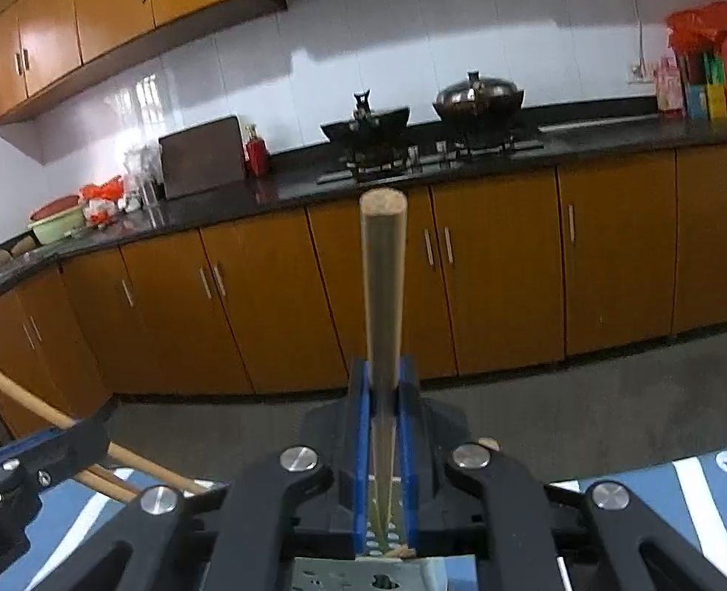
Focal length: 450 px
Input: Order the spot at pixel (356, 387) and the spot at pixel (285, 1) by distance to the camera: which is closest?
[1] the spot at pixel (285, 1)
[2] the spot at pixel (356, 387)
Output: 2
Input: Order the spot at pixel (127, 99) and the spot at pixel (471, 206) by distance to the camera: which is closest?
[1] the spot at pixel (471, 206)
[2] the spot at pixel (127, 99)
Output: 1
Input: Order the spot at pixel (409, 574) and the spot at pixel (149, 299) by distance to the camera: which is closest?
[1] the spot at pixel (149, 299)
[2] the spot at pixel (409, 574)
Output: 2
